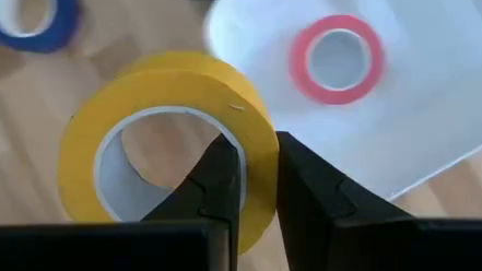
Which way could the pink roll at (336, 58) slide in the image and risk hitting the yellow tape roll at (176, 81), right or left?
left
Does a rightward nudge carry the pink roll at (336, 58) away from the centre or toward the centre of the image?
away from the centre
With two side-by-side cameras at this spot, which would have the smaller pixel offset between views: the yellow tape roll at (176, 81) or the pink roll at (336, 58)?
the pink roll
